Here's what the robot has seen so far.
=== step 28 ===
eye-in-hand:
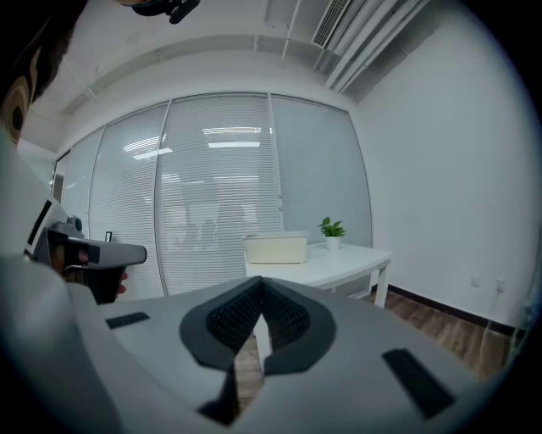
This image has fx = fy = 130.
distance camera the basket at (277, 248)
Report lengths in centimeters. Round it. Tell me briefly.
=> The depth is 63 centimeters.
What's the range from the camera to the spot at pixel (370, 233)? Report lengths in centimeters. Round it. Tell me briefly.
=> The depth is 122 centimeters.
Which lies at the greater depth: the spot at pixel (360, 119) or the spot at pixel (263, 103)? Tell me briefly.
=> The spot at pixel (360, 119) is further.
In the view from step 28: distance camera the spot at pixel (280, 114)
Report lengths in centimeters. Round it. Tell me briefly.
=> The depth is 111 centimeters.
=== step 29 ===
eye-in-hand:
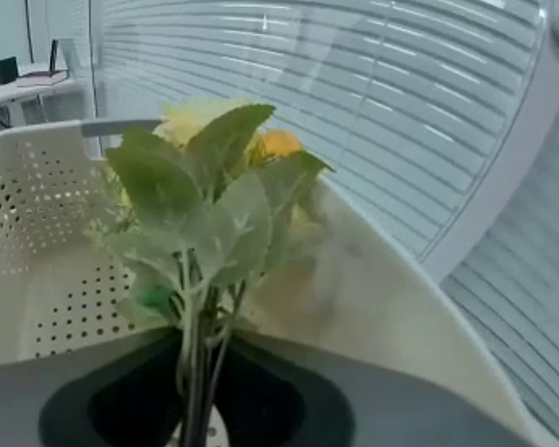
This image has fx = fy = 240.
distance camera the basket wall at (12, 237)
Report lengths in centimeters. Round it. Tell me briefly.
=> Somewhere near 13 centimeters.
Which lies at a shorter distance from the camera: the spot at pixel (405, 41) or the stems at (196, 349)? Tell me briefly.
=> The closer one is the stems at (196, 349).
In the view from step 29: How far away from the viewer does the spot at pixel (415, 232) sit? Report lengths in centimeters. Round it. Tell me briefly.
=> 28 centimeters, roughly.
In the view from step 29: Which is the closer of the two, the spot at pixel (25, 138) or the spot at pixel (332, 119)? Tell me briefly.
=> The nearer one is the spot at pixel (25, 138).
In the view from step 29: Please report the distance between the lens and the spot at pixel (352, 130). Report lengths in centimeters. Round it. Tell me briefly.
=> I'd estimate 28 centimeters.
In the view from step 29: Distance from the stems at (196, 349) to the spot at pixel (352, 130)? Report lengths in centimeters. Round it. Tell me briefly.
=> ~28 centimeters
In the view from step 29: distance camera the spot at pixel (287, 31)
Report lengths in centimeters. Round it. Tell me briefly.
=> The depth is 27 centimeters.
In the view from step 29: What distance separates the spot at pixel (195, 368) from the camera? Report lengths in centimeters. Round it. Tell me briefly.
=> That's 8 centimeters.
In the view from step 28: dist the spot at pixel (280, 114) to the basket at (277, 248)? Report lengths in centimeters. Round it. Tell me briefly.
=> 130 centimeters
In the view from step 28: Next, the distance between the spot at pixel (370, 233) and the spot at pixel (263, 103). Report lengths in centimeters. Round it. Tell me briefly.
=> They're about 184 centimeters apart.
